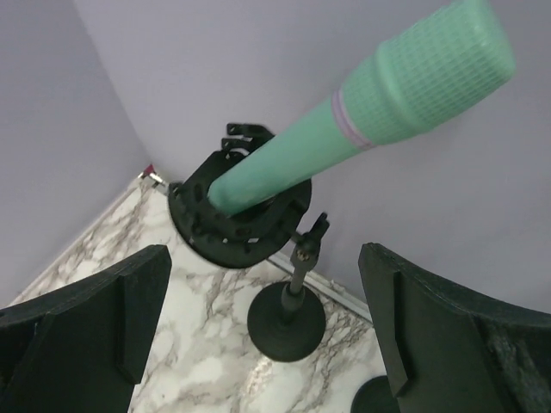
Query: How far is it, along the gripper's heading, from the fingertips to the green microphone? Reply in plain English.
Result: Depth-wise, along the approach, the green microphone lies in front of the fingers by 4.2 cm.
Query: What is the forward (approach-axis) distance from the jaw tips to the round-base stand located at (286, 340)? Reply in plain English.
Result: Along the tool axis, the round-base stand located at (286, 340) sits beyond the tool tip by 7.6 cm.
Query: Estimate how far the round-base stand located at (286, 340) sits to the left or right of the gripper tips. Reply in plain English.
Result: The horizontal offset in the image from the tool tip to the round-base stand located at (286, 340) is 1.8 cm right.
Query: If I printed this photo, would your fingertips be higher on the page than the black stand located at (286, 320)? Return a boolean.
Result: True.
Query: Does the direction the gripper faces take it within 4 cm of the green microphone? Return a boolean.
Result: False
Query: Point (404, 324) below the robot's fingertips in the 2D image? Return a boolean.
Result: True.
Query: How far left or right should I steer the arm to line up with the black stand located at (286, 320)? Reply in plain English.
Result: The sideways correction needed to align the end effector with the black stand located at (286, 320) is 1.8 cm right.
